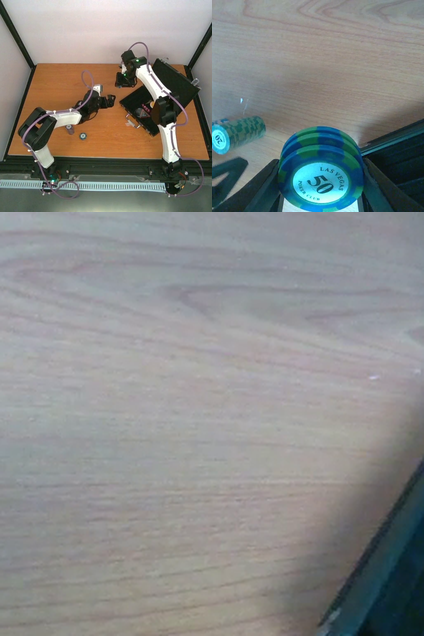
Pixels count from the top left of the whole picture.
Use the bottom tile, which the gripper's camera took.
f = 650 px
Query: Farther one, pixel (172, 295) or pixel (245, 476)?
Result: pixel (172, 295)
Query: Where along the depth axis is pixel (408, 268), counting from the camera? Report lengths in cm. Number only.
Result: 41.0
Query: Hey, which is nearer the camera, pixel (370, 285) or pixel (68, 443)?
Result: pixel (68, 443)
